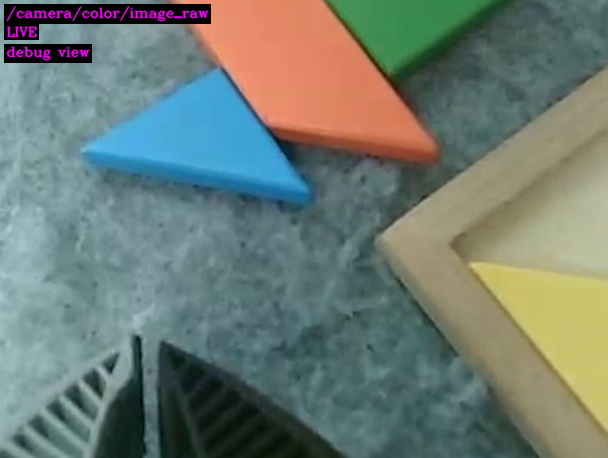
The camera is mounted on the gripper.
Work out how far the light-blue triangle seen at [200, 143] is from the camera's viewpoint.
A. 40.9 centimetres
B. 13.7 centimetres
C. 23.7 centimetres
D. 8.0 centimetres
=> B
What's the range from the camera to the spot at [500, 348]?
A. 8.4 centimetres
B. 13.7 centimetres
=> B
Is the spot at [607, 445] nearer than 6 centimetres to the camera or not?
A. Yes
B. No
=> B
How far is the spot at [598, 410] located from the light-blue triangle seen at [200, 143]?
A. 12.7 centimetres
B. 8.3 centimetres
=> B
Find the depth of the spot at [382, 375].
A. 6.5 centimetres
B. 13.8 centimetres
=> B
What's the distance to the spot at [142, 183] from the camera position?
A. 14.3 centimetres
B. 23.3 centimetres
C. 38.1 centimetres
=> A
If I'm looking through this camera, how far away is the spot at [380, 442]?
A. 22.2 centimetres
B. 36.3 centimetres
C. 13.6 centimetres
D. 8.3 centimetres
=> C
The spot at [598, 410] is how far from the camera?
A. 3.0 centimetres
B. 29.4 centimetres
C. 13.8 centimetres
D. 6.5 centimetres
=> C
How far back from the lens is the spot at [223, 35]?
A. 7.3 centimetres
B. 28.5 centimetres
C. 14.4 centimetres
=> C
